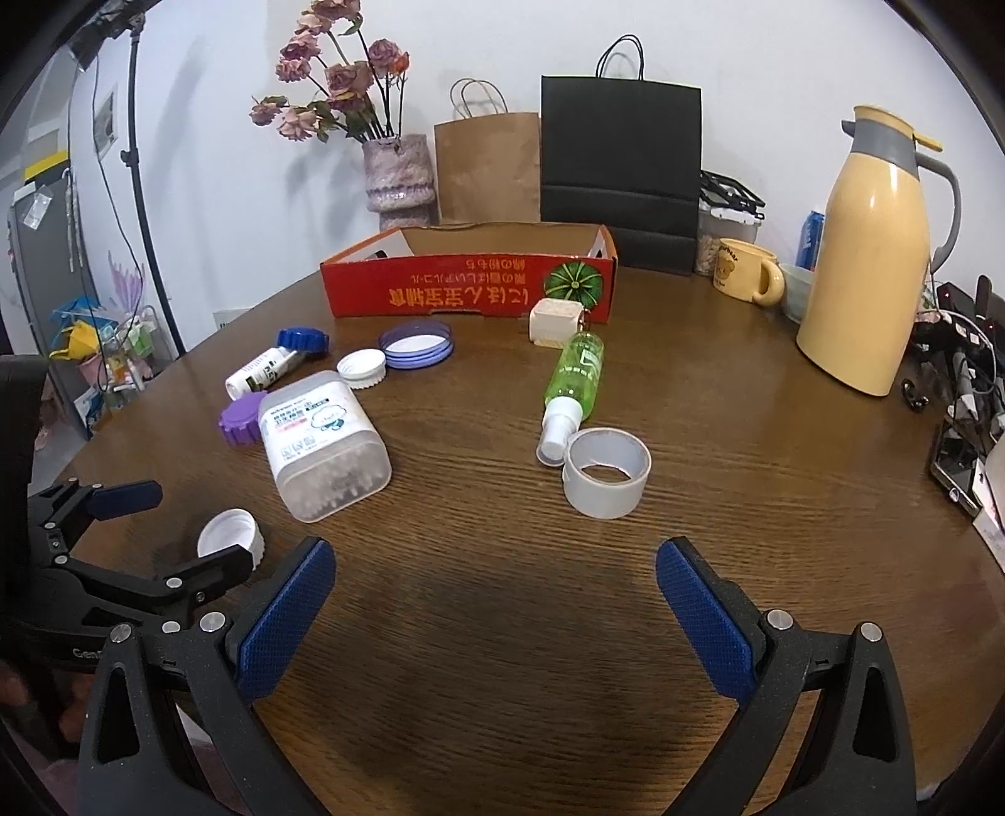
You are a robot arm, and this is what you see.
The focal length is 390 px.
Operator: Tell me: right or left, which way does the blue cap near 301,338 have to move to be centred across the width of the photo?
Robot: right
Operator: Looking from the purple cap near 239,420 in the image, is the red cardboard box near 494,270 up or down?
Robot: up
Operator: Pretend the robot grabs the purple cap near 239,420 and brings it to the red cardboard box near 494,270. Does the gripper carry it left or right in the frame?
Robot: right
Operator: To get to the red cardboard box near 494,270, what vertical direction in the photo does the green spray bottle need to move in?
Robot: up
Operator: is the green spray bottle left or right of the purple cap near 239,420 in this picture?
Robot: right
